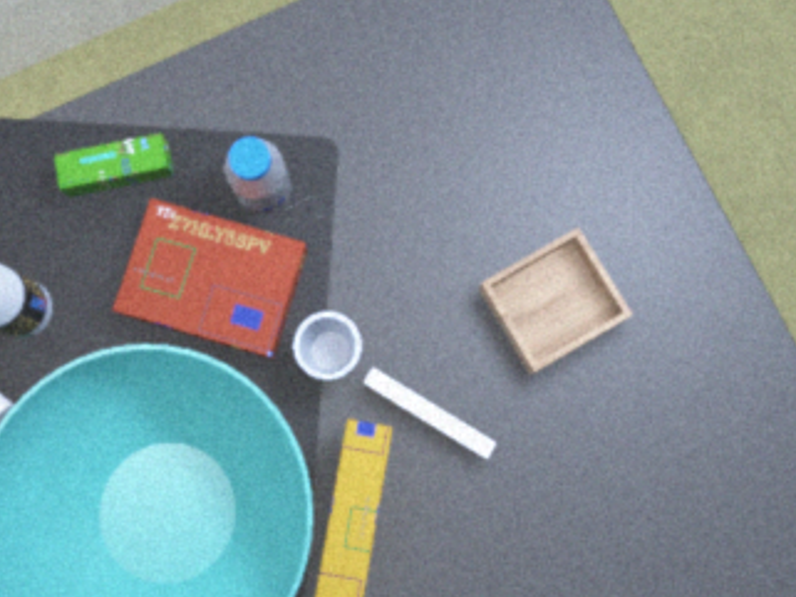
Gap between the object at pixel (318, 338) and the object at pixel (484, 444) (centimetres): 1.3 centimeters
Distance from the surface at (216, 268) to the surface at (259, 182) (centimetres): 8.5 centimeters
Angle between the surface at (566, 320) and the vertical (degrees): 90 degrees
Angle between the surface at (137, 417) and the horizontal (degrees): 44 degrees
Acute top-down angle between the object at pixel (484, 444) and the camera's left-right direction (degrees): 31 degrees
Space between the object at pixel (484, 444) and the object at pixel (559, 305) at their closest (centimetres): 6.0 centimeters
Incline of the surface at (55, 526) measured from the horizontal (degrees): 46 degrees
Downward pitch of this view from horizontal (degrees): 82 degrees
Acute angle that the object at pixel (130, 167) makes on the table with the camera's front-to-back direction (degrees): 76 degrees
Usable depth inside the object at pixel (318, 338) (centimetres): 5.0 centimeters
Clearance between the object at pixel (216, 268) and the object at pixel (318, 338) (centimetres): 1.7 centimeters
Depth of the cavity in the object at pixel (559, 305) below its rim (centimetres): 2.8 centimeters
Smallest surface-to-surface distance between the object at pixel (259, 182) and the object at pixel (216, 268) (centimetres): 1.6 centimeters
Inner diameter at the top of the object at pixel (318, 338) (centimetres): 4.3 centimeters
